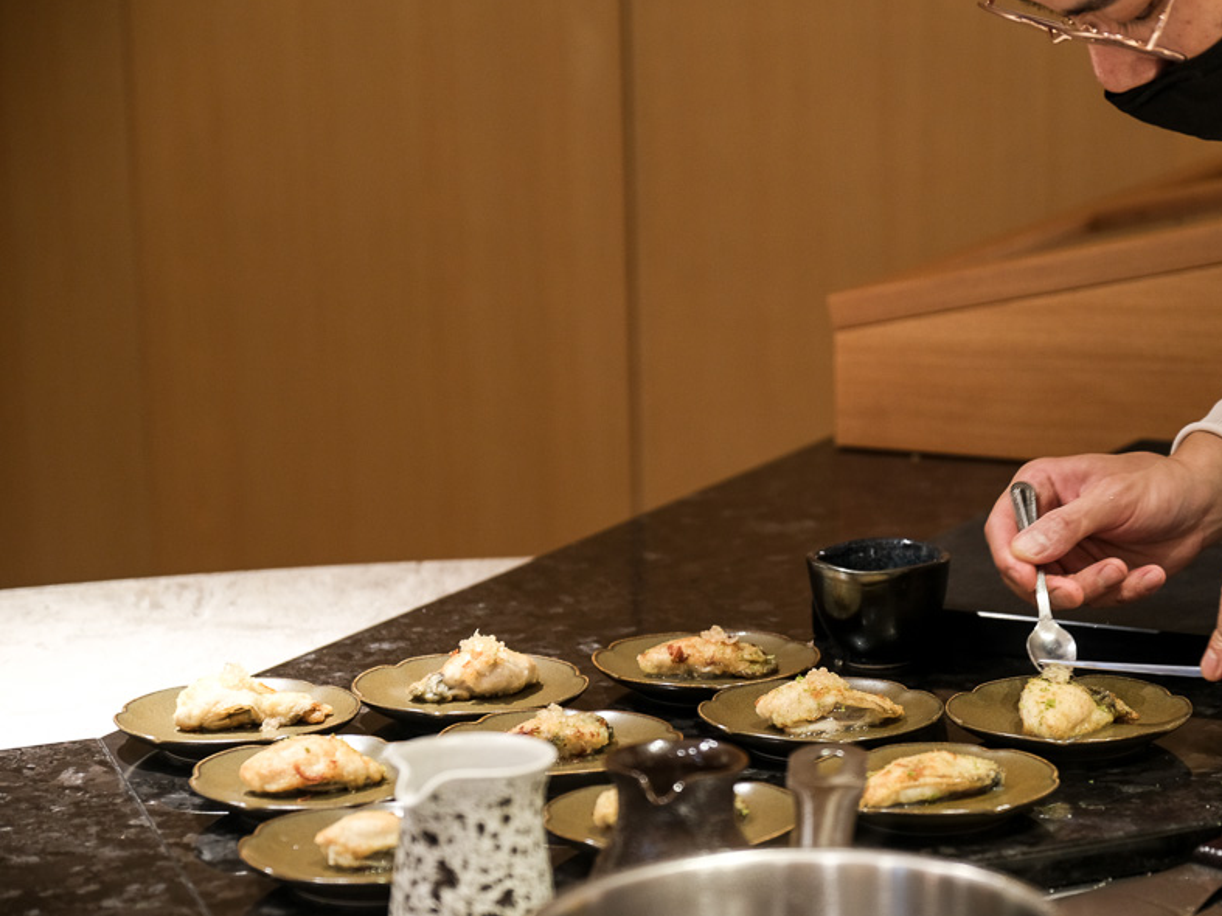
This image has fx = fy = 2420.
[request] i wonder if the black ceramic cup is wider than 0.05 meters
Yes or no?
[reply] yes
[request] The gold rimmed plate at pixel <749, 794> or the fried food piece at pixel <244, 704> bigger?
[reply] In real life, the gold rimmed plate.
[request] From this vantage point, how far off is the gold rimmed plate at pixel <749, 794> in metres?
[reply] Approximately 1.17 meters.
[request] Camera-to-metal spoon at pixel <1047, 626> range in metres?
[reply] The camera is 1.43 meters from the metal spoon at pixel <1047, 626>.
